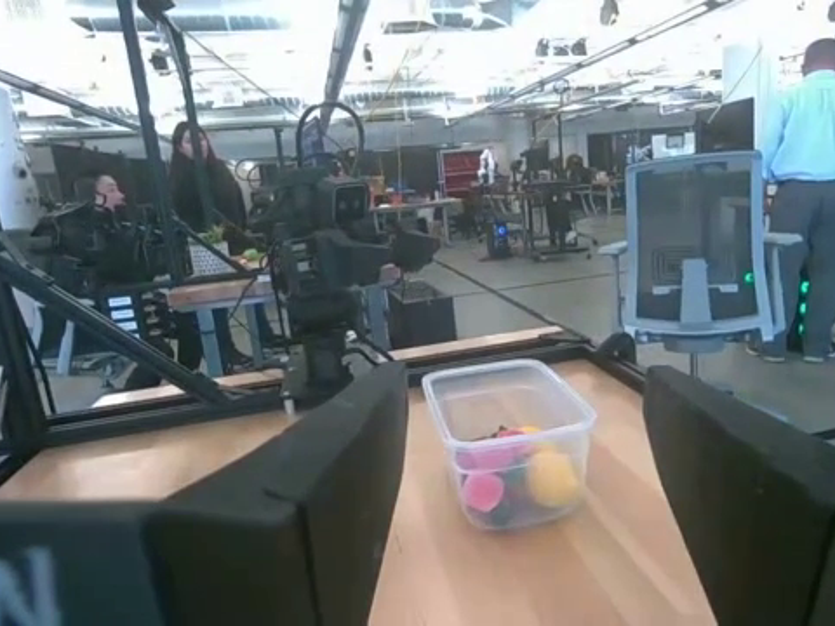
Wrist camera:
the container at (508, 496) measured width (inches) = 4.8
